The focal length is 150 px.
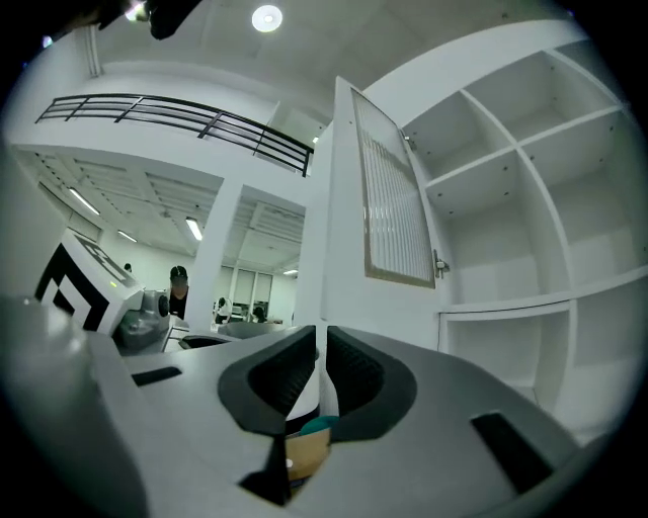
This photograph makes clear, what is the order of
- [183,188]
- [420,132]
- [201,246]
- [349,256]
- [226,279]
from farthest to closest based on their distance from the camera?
[226,279]
[183,188]
[201,246]
[420,132]
[349,256]

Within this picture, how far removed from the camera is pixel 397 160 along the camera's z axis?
310 mm

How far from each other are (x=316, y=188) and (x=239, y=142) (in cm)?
134.7

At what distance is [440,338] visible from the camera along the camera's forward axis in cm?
25.7

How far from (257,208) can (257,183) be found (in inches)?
21.46

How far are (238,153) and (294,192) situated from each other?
0.817 metres

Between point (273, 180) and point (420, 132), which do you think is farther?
point (273, 180)

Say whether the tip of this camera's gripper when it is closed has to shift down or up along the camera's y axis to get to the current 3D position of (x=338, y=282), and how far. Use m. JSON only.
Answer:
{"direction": "up", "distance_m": 0.025}

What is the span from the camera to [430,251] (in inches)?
11.16

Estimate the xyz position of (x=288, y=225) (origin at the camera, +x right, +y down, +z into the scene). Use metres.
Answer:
(-0.592, -0.487, 2.652)

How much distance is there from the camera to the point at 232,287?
15.668ft

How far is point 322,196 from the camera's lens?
4.863ft

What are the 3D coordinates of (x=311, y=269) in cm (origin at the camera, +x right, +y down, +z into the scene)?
(-9.1, 15.1, 134.6)

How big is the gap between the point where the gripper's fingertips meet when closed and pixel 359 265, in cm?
8.3

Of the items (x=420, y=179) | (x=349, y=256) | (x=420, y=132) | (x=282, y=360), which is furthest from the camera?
(x=420, y=132)

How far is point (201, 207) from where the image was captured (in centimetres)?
221.1

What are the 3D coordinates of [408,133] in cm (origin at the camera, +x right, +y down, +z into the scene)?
(34.3, -47.2, 46.5)

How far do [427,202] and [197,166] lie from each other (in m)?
1.931

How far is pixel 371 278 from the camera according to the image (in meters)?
0.167

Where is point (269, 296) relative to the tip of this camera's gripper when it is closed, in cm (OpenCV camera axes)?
(-189.2, 157.9, 525.1)

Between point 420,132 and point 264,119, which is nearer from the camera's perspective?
point 420,132

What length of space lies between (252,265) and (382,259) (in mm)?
5490

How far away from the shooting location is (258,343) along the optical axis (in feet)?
0.242

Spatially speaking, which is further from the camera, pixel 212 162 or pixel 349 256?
pixel 212 162

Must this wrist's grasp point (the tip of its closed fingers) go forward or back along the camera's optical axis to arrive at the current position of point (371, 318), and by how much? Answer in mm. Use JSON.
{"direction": "forward", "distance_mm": 49}

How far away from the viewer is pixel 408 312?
0.650 ft

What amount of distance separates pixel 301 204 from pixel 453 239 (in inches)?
63.60
